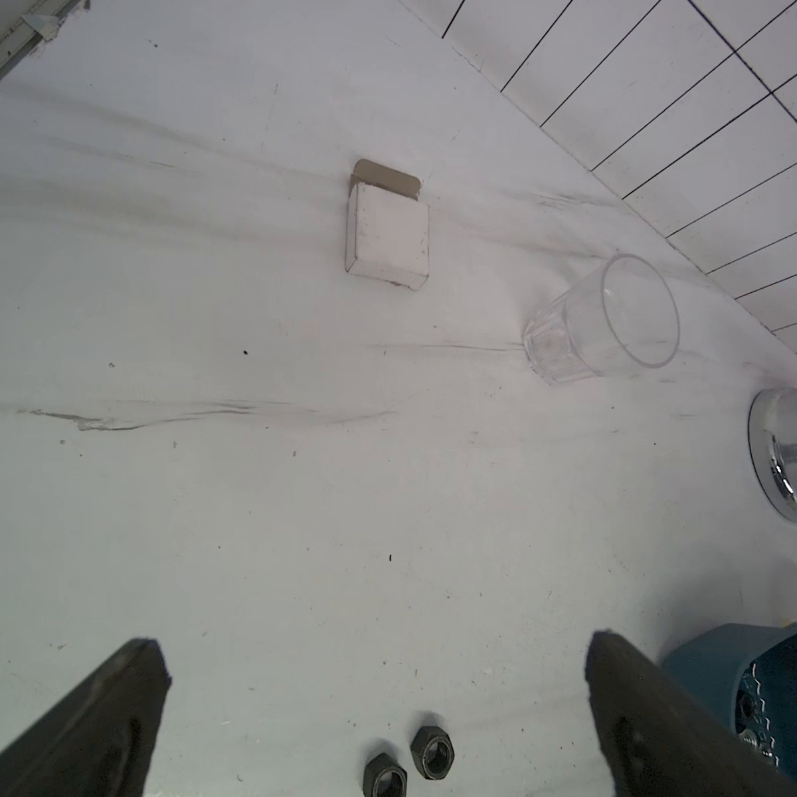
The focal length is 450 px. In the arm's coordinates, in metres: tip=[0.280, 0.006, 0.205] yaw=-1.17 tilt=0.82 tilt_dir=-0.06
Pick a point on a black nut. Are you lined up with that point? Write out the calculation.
Black nut: pixel (430, 748)
Going straight down, the gripper lands at: (216, 568)
Error right in the picture ≈ 0.140 m
Error up in the picture ≈ -0.109 m
Picture right, in the arm's axes = (cos(yaw), sin(yaw)) = (cos(-1.17), sin(-1.17)) = (0.390, -0.921)
Picture up, in the arm's axes = (-sin(yaw), cos(yaw)) = (0.921, 0.390)
Move = error right × picture right + error up × picture up = 0.140 × (0.390, -0.921) + (-0.109) × (0.921, 0.390) = (-0.046, -0.171) m
Target = tip + move = (0.280, 0.006) + (-0.046, -0.171) = (0.234, -0.165) m
Length of the move = √((-0.046)² + (-0.171)²) = 0.177 m
Lined up (within 0.02 m)? 0.177 ≥ 0.02, so no
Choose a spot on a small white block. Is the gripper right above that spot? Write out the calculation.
Small white block: pixel (386, 242)
Going straight down, the gripper lands at: (216, 568)
Error right in the picture ≈ 0.104 m
Error up in the picture ≈ 0.214 m
Picture right, in the arm's axes = (cos(yaw), sin(yaw)) = (cos(-1.17), sin(-1.17)) = (0.390, -0.921)
Picture up, in the arm's axes = (-sin(yaw), cos(yaw)) = (0.921, 0.390)
Move = error right × picture right + error up × picture up = 0.104 × (0.390, -0.921) + 0.214 × (0.921, 0.390) = (0.238, -0.012) m
Target = tip + move = (0.280, 0.006) + (0.238, -0.012) = (0.518, -0.006) m
Length of the move = √(0.238² + (-0.012)²) = 0.238 m
Lined up (within 0.02 m)? 0.238 ≥ 0.02, so no
